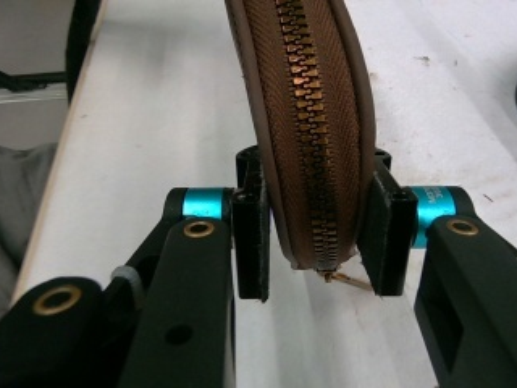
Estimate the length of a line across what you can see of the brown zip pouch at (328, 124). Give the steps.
True span ~ 2.9 cm
Opposite edges: (258, 140), (371, 115)
Span in pixels = sqrt((371 - 258)**2 + (140 - 115)**2) = 116 px
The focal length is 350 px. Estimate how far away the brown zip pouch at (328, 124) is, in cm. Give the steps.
Distance from the camera = focal length * true span / span in pixels = 350 * 2.9 / 116 = 8.8 cm
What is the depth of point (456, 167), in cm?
19.8
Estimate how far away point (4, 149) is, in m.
0.301
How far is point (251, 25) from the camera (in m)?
0.081
